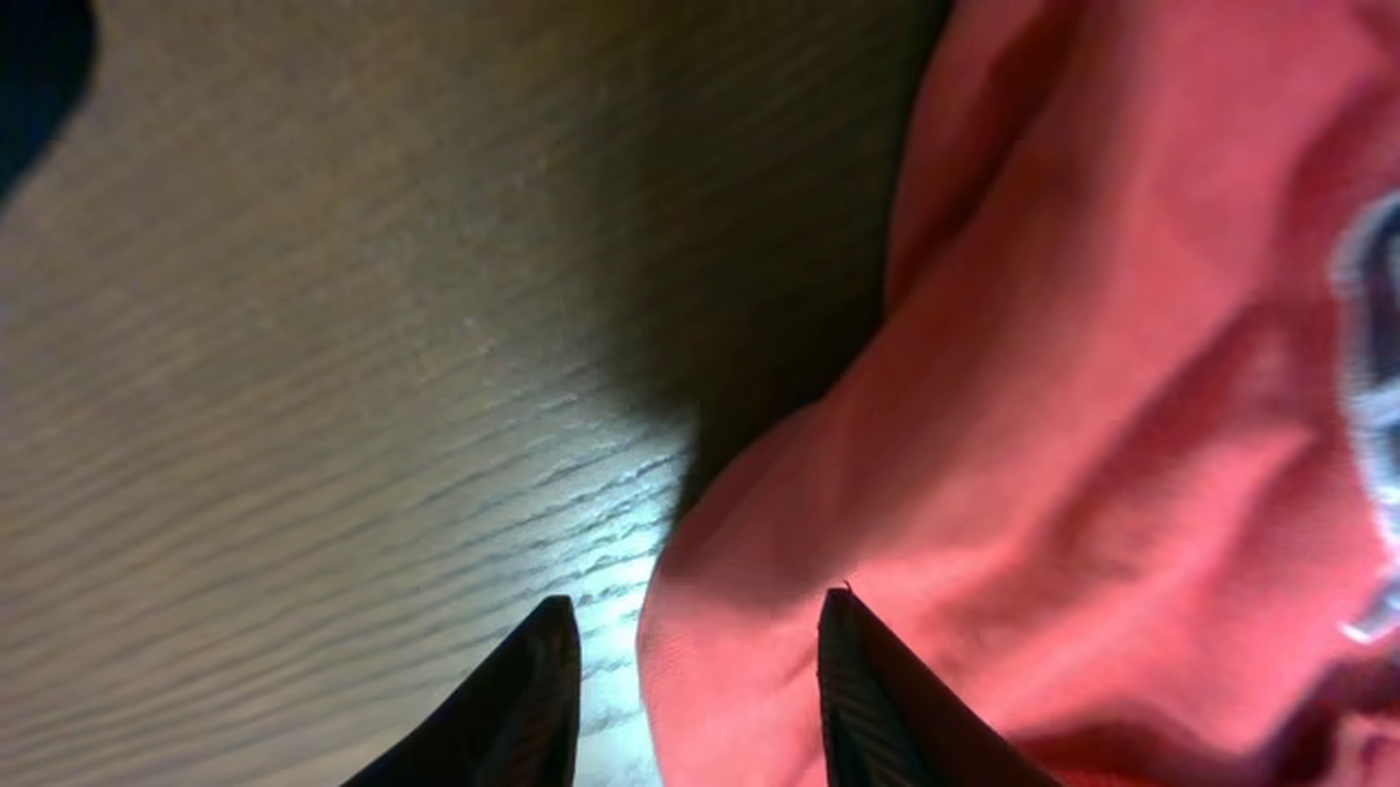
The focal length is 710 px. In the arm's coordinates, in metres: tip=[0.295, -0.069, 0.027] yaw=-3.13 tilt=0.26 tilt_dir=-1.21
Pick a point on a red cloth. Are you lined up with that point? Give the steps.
Red cloth: at (1066, 479)
Going straight down, the gripper lands at: (704, 583)
Error right in the picture ~ 0.056 m
Error up in the picture ~ 0.017 m
Picture right, in the arm's axes = (cos(yaw), sin(yaw)) = (cos(-3.13), sin(-3.13)) = (-1.000, -0.012)
Picture up, in the arm's axes = (-sin(yaw), cos(yaw)) = (0.012, -1.000)
Move = error right * picture right + error up * picture up = 0.056 * (-1.000, -0.012) + 0.017 * (0.012, -1.000) = (-0.056, -0.018) m
Goal = tip + move = (0.295, -0.069) + (-0.056, -0.018) = (0.239, -0.087) m
Distance to move = sqrt((-0.056)**2 + (-0.018)**2) = 0.059 m
Lined up (within 0.02 m)? 0.059 >= 0.02, so no
